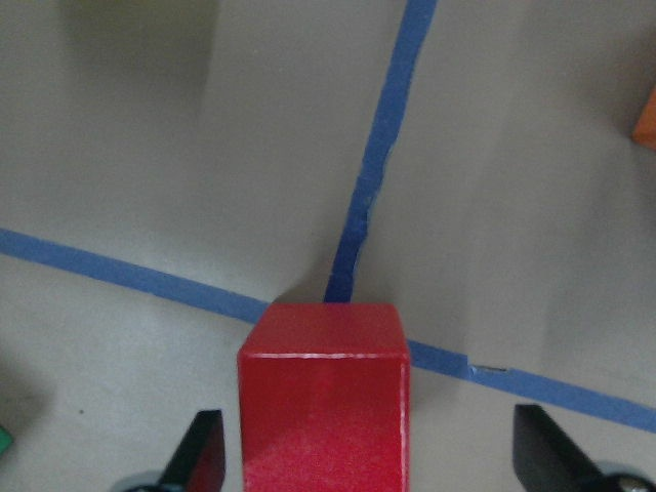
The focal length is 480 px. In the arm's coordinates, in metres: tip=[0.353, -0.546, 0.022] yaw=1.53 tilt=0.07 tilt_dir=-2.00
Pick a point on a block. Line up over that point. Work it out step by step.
Block: at (379, 461)
Going straight down, the gripper lands at: (365, 417)
Gap right in the picture ≈ 0.004 m
Gap up in the picture ≈ -0.003 m
Picture right, in the arm's axes = (cos(yaw), sin(yaw)) = (cos(1.53), sin(1.53)) = (0.041, 0.999)
Picture up, in the arm's axes = (-sin(yaw), cos(yaw)) = (-0.999, 0.041)
Move = gap right × picture right + gap up × picture up = 0.004 × (0.041, 0.999) + (-0.003) × (-0.999, 0.041) = (0.003, 0.004) m
Goal = tip + move = (0.353, -0.546) + (0.003, 0.004) = (0.356, -0.542) m
Length of the move = √(0.003² + 0.004²) = 0.005 m
Lined up to begin with (within 0.02 m)? 0.005 < 0.02, so yes
